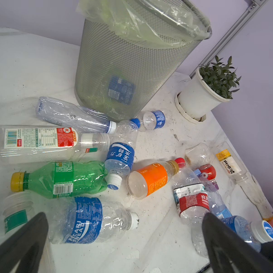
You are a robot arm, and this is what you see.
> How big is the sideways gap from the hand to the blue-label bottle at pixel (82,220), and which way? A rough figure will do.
3 inches to the left
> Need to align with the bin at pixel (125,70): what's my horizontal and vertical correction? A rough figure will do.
0 inches to the right, 2 inches up
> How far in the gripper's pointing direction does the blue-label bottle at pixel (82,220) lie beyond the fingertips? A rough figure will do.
4 inches
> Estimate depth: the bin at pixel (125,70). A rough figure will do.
12 inches
